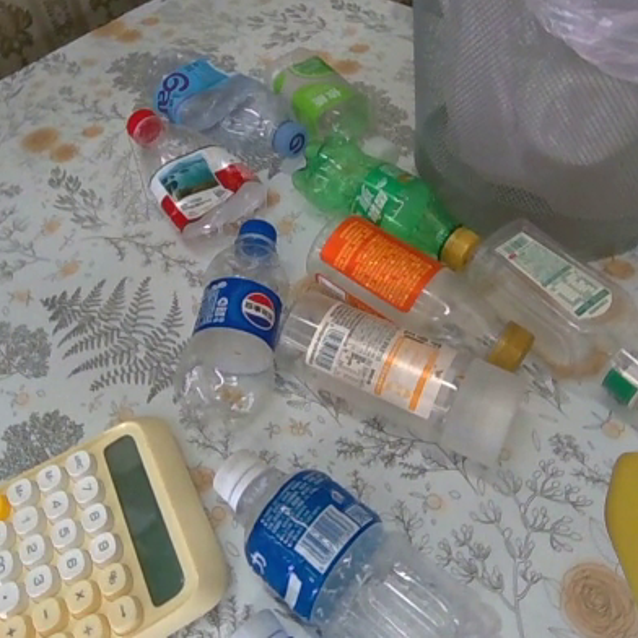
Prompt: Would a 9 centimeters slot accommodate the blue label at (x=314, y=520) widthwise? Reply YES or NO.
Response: YES.

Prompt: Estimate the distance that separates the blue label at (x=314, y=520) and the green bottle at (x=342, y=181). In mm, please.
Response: 264

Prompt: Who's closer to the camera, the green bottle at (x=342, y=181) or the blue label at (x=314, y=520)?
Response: blue label

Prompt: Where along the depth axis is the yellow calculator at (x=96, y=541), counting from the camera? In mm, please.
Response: 358

